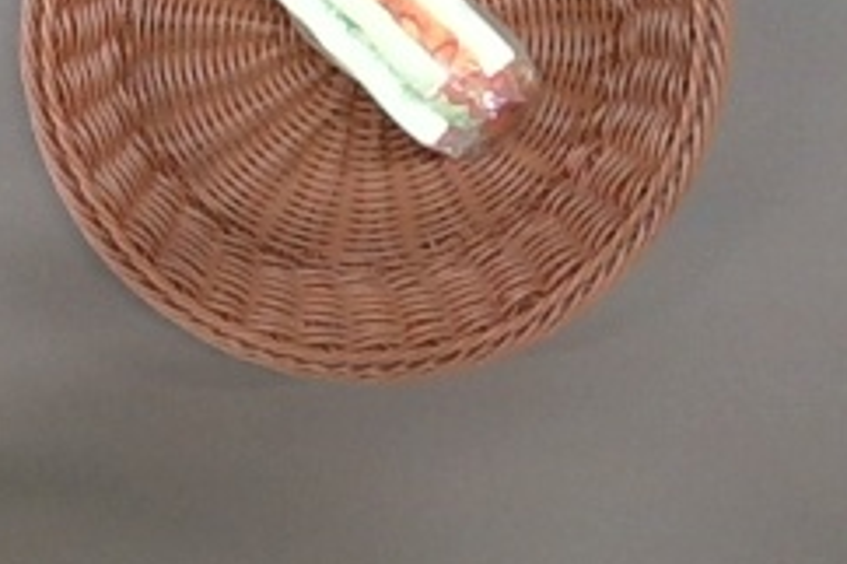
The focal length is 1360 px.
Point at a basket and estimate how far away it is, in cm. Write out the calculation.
Pixel: (169, 106)
Opposite edges: (22, 22), (729, 22)
Span in the image = 729 − 22 = 707 px
True span ≈ 29.0 cm
Distance = focal length × true span / span in the image = 1360 × 29.0 / 707 = 55.8 cm
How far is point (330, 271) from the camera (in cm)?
62.0
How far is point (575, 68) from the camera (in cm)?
60.2
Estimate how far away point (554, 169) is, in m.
0.61
